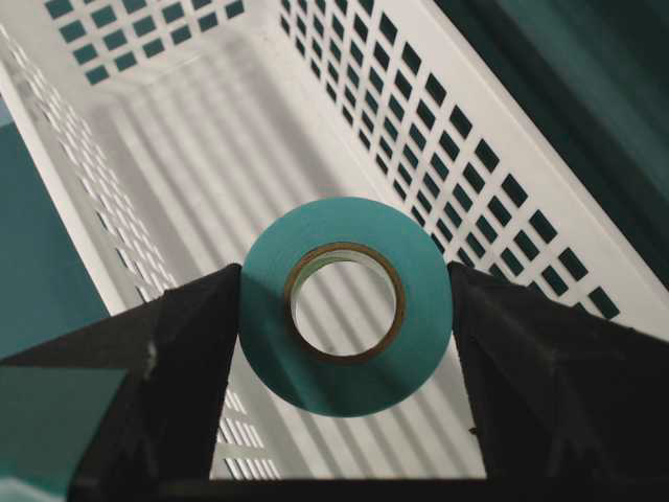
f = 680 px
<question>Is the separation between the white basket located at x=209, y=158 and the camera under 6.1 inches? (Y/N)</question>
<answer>N.</answer>
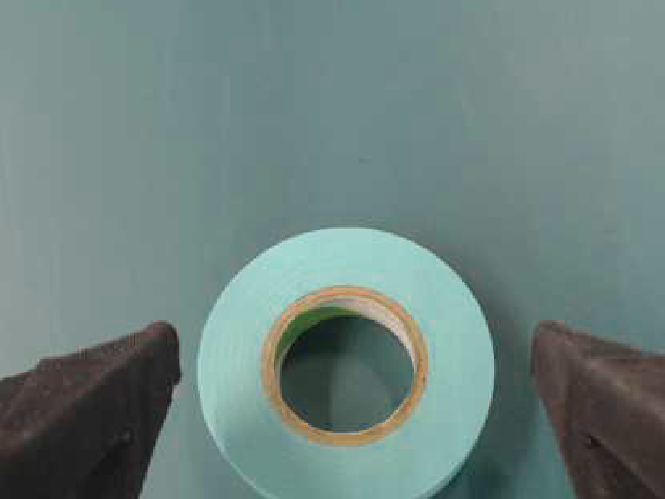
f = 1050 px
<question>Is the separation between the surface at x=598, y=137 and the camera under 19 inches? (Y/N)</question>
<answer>Y.</answer>
